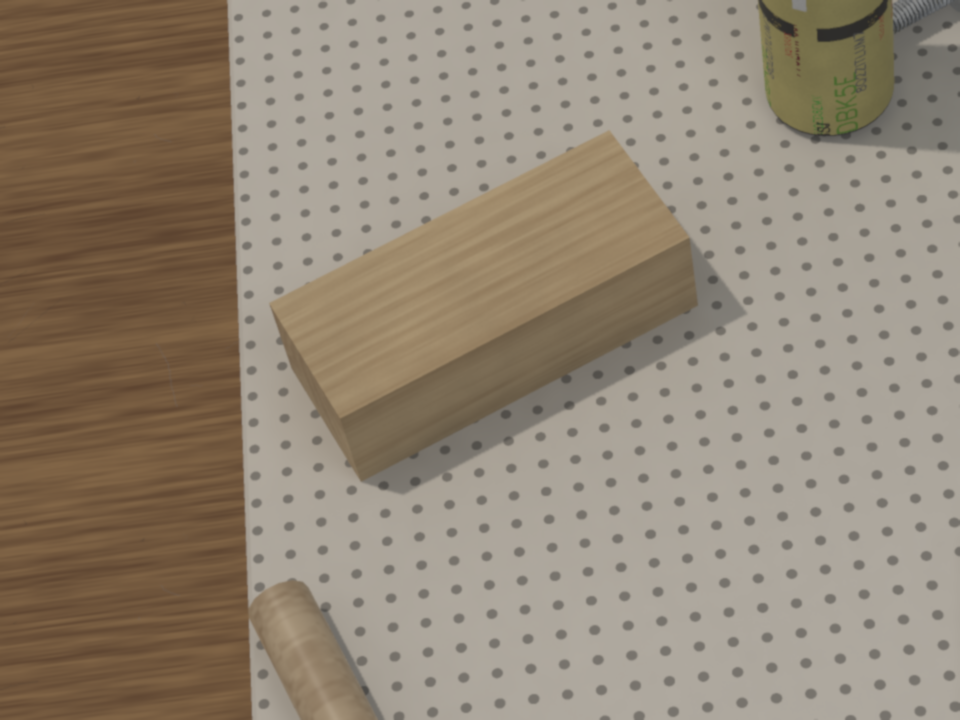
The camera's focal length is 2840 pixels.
### In this picture, how far from the camera is the block at pixel (486,304)? Reply in plain English.
108.3 centimeters or so.

### Determine whether point (365,168) is positioned at a distance of less than 200 centimeters from the camera.
yes

### Between point (855,113) and point (234,648), which is nearer the lens? Reply in plain English.
Point (855,113), I think.

### Q: distance between point (105,513) and the block at pixel (486,304)? Reply in plain English.
Best guess: 93.8 centimeters.

### From where this photo was taken, how far away is point (105,513)? Reply in plain English.
Roughly 197.5 centimeters.

### Where along the depth axis is point (437,86), counting from the camera? Reply in plain English.
Maybe 120.6 centimeters.

